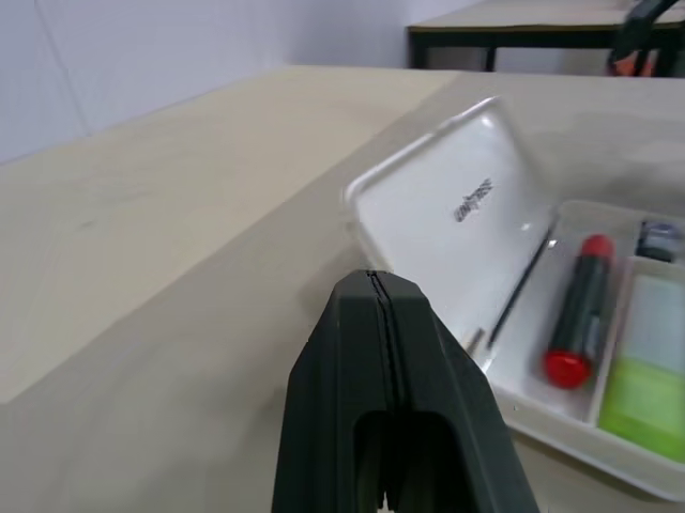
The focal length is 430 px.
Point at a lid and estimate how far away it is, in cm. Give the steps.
Location: (453, 214)
Opposite edges: (411, 144), (509, 296)
Apparent size = sqrt((509 - 411)**2 + (296 - 144)**2) = 181 px
Physical size ~ 9.7 cm
Depth = focal length * physical size / apparent size = 430 * 9.7 / 181 = 23.0 cm
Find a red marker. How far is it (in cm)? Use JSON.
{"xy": [572, 355], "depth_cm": 17.9}
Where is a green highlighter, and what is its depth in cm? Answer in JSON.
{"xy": [643, 405], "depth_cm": 15.8}
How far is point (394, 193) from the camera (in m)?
0.191
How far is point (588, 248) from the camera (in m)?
0.246
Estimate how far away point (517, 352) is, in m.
0.202
